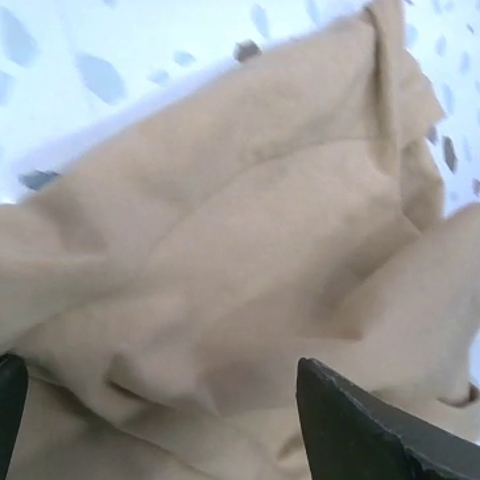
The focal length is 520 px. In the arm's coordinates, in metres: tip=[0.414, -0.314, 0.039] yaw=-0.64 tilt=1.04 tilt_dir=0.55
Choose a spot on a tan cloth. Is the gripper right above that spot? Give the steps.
Tan cloth: at (256, 228)
Going straight down, the gripper lands at: (147, 368)
Error right in the picture ≈ 0.051 m
Error up in the picture ≈ 0.049 m
Picture right, in the arm's axes = (cos(yaw), sin(yaw)) = (cos(-0.64), sin(-0.64)) = (0.802, -0.597)
Picture up, in the arm's axes = (-sin(yaw), cos(yaw)) = (0.597, 0.802)
Move = error right × picture right + error up × picture up = 0.051 × (0.802, -0.597) + 0.049 × (0.597, 0.802) = (0.070, 0.009) m
New position = tip + move = (0.414, -0.314) + (0.070, 0.009) = (0.484, -0.305) m
Distance to move = √(0.070² + 0.009²) = 0.071 m
Lined up (within 0.02 m)? 0.071 ≥ 0.02, so no
